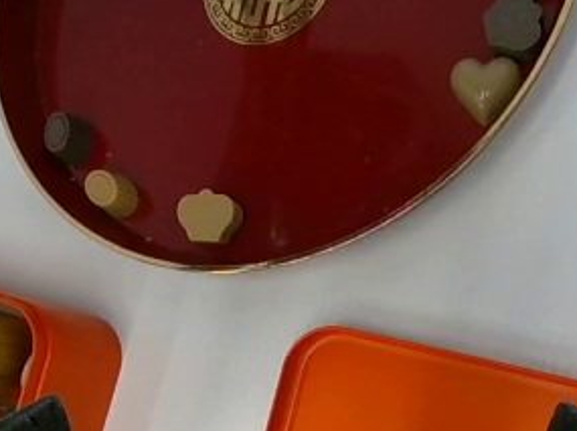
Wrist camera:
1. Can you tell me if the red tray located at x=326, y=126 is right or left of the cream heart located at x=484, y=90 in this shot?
left
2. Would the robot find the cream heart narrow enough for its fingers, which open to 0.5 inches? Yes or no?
no
